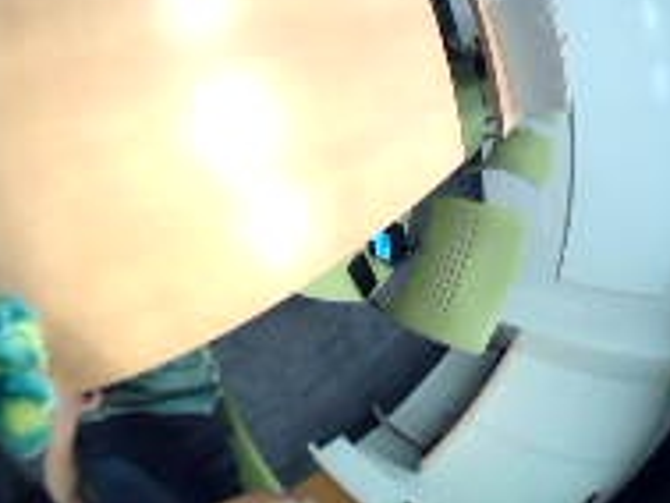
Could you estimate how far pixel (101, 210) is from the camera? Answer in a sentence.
Pixel (101, 210) is at a depth of 160 millimetres.
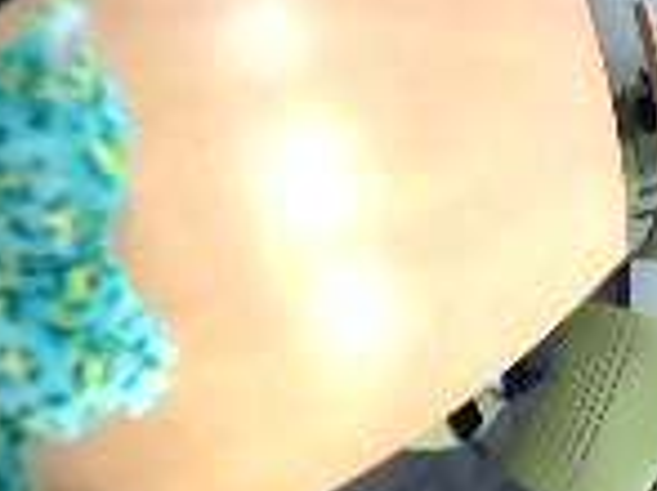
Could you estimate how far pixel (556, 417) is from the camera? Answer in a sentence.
Pixel (556, 417) is at a depth of 603 millimetres.
